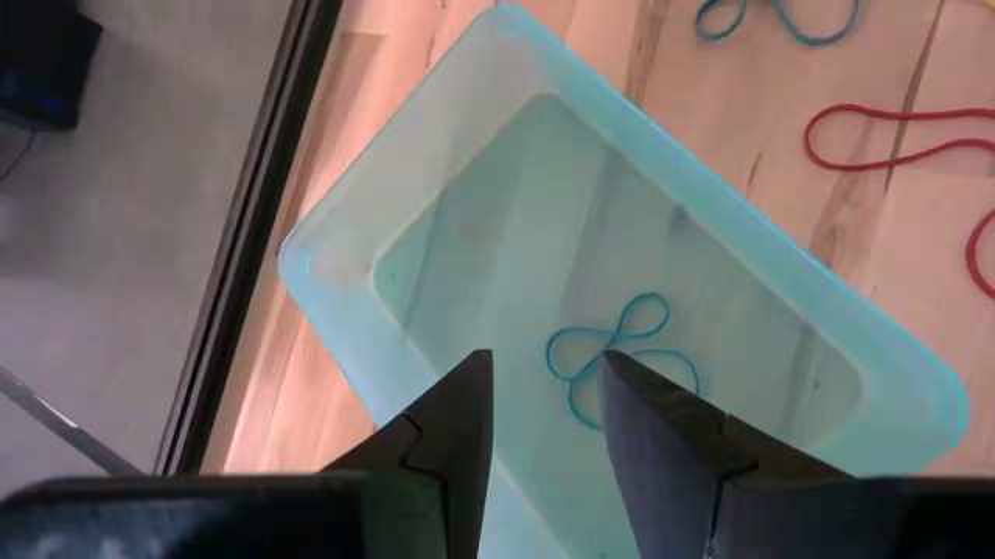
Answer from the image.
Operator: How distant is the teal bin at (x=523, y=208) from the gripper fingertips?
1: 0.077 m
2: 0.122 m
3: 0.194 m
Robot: 3
